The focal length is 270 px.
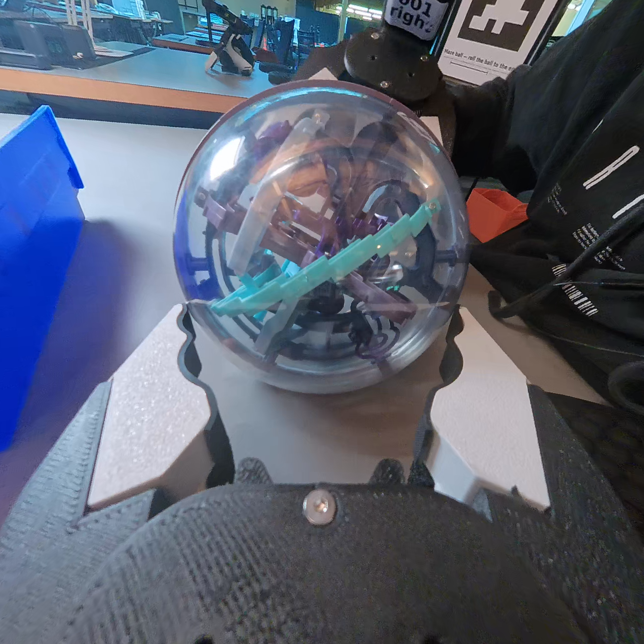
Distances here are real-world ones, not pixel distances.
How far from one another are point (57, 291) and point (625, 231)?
45.2cm

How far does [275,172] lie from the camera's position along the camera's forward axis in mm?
106

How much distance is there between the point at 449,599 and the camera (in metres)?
0.040

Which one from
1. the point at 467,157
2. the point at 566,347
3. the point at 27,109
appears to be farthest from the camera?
the point at 27,109

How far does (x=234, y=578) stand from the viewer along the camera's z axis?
1.65 inches

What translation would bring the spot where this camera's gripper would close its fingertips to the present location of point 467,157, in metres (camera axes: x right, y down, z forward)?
(0.192, -0.202, 0.203)

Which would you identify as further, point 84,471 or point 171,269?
point 171,269

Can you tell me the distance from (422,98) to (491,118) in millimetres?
208

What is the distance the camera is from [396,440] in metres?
0.174

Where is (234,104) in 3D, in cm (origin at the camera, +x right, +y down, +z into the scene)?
(-19.4, -48.2, 59.9)

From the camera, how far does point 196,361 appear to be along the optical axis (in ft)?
0.344

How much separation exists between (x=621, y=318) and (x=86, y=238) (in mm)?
486

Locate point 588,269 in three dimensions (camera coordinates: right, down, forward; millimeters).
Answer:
(224, -44, 227)

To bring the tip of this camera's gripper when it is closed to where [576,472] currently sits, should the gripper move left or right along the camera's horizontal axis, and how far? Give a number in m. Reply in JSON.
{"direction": "right", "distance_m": 0.056}

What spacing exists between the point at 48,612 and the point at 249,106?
0.149m

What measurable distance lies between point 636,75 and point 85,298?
0.495 m

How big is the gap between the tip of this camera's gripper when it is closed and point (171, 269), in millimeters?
187

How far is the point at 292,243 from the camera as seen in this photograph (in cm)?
10.7

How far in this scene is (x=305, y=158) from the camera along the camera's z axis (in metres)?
0.106

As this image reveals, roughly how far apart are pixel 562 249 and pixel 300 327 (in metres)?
0.290

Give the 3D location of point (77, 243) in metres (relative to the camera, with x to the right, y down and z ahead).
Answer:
(-0.245, -0.079, 0.271)

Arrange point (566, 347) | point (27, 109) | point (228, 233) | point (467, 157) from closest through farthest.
point (228, 233), point (566, 347), point (467, 157), point (27, 109)

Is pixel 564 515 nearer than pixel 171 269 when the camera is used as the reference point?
Yes

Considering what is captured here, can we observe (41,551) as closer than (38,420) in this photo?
Yes

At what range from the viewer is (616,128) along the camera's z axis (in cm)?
22.4

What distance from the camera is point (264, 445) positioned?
0.531 feet

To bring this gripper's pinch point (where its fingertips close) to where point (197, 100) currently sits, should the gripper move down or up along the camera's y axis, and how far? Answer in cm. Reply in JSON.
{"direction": "up", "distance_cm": 46.3}
